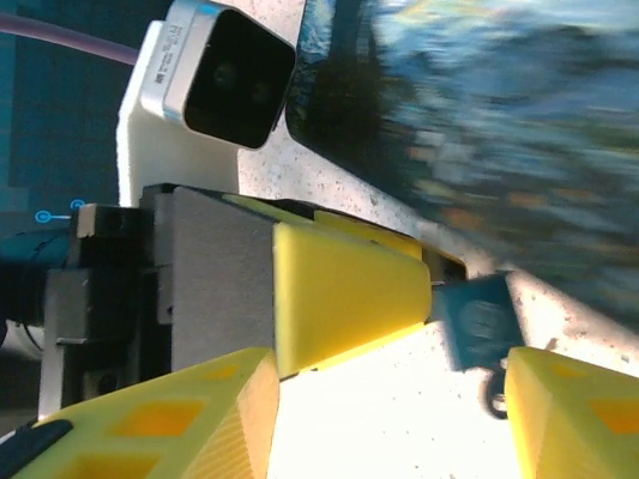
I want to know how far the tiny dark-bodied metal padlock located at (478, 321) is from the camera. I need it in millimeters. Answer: 144
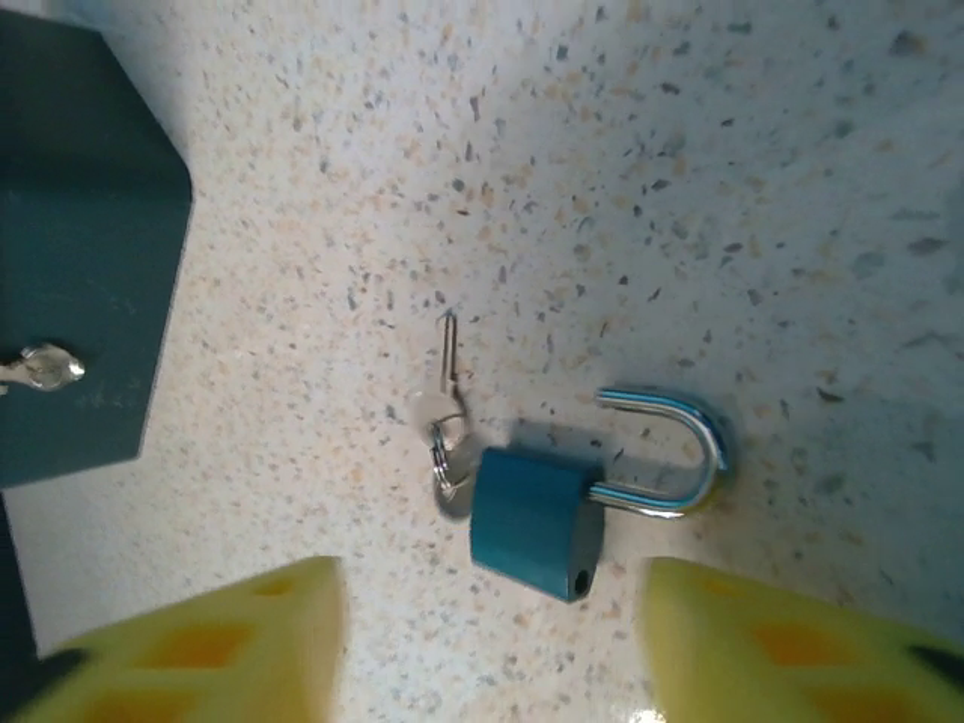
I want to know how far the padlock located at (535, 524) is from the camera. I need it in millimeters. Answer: 107
